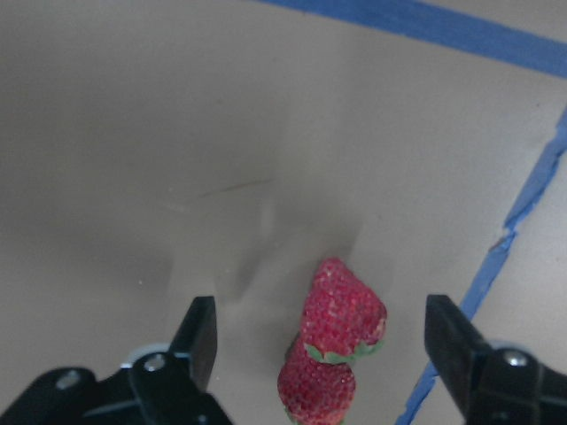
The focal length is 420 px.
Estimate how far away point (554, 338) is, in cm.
20.3
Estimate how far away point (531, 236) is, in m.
0.169
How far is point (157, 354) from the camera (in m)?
0.110
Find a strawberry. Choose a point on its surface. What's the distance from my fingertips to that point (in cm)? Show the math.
Where the fingertips would meet: pixel (320, 312), depth ~ 15.9 cm
Strawberry: pixel (315, 390), depth ~ 15.8 cm
Ahead = object depth - fingertip depth = 15.8 - 15.9 = -0.1 cm
Right of the fingertips ~ -0.2 cm
Down from the fingertips ~ 2.9 cm
Straight-line distance = sqrt(ahead**2 + right**2 + down**2) = sqrt((-0.1)**2 + (-0.2)**2 + 2.9**2) = 2.9 cm
